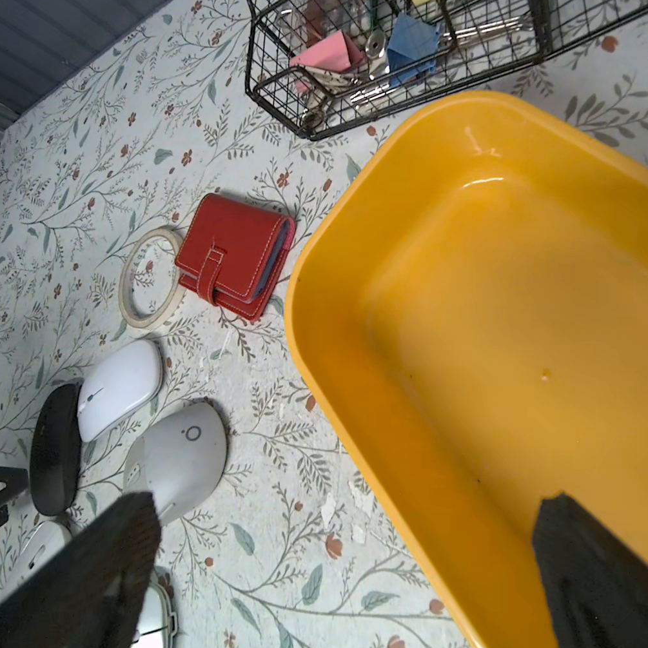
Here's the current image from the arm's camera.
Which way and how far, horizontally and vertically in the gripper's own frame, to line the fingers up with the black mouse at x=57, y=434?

277 millimetres left, 224 millimetres down.

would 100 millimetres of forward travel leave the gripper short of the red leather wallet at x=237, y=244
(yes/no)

Yes.

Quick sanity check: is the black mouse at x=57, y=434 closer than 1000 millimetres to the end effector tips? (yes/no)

Yes.

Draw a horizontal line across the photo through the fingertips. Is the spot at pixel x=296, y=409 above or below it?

Above.

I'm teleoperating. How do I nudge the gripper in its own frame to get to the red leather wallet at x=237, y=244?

90 millimetres left, 47 millimetres down, 250 millimetres forward.

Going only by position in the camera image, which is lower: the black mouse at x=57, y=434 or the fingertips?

The fingertips.

